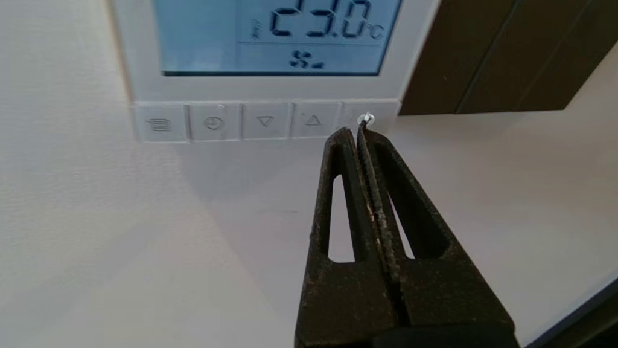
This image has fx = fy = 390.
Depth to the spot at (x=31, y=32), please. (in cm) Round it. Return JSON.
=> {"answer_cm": 10}
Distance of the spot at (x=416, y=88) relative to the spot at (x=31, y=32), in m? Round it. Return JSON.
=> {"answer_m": 0.12}
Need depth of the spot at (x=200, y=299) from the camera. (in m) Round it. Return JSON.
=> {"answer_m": 0.22}
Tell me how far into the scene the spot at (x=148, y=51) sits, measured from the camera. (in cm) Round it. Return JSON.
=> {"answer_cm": 10}
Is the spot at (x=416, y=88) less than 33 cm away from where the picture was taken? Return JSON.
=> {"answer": true}
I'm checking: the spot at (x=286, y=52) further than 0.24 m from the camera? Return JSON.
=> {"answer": false}
